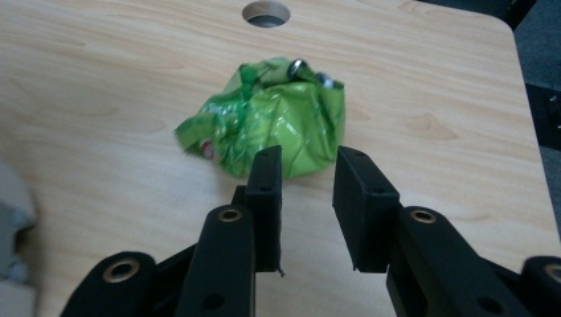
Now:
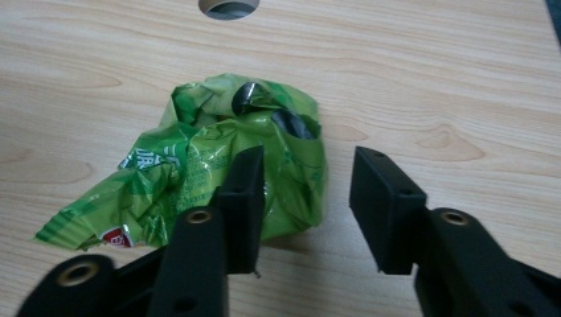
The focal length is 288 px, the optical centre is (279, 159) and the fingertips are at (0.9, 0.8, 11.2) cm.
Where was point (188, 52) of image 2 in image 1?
[234, 48]
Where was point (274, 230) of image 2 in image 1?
[301, 169]
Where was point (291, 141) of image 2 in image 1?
[322, 98]
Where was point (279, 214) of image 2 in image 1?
[307, 155]
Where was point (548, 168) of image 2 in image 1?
[502, 149]
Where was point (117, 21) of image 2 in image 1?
[178, 22]
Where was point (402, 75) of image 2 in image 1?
[399, 78]
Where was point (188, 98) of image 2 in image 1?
[251, 70]
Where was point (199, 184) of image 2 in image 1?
[254, 128]
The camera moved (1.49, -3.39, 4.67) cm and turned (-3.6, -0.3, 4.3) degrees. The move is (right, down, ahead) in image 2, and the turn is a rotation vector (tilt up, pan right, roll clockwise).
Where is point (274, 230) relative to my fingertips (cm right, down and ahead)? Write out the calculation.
Same point in image 1: (301, 169)
Lens distortion: small
Corrected for the turn = (301, 169) rotated by (3.6, 0.3, -4.3) degrees = (303, 149)
Parallax in y = 149 − 230 = -81 px
Pixels from centre = 149 − 159 = -10 px
Depth = (focal length × move down − pixels from centre × move ahead) ÷ parallax = (288 × (-3.39) − (-10) × 4.67) ÷ (-81) = (-976.32 − (-46.7)) ÷ (-81) = -929.62 ÷ (-81) = 11.5 cm
Right of the camera = (x − centre x) × depth ÷ focal length = (274 − 279) × 11.5 ÷ 288 = -0.2 cm
Down from the camera = (y − centre y) × depth ÷ focal length = (230 − 159) × 11.5 ÷ 288 = 2.8 cm
From the fingertips = (right, down, depth) − fingertips = (-0.2, 2.8, 11.5) − (0.9, 0.8, 11.2) = (-1.1, 2.0, 0.3) cm
Is that point where the fingertips would close? no
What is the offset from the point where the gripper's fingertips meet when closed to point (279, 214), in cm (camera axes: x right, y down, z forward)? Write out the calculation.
Same point in image 1: (307, 155)
Lens distortion: small
Corrected for the turn = (307, 155) rotated by (3.6, 0.3, -4.3) degrees = (308, 135)
Parallax in y = 135 − 214 = -79 px
Pixels from centre = 135 − 159 = -24 px
Depth = (focal length × move down − pixels from centre × move ahead) ÷ parallax = (288 × (-3.39) − (-24) × 4.67) ÷ (-79) = (-976.32 − (-112.08)) ÷ (-79) = -864.24 ÷ (-79) = 10.9 cm
Right of the camera = (x − centre x) × depth ÷ focal length = (279 − 279) × 10.9 ÷ 288 = 0.0 cm
Down from the camera = (y − centre y) × depth ÷ focal length = (214 − 159) × 10.9 ÷ 288 = 2.1 cm
From the fingertips = (right, down, depth) − fingertips = (0.0, 2.1, 10.9) − (0.9, 0.8, 11.2) = (-0.9, 1.3, -0.3) cm
Is that point where the fingertips would close? maybe
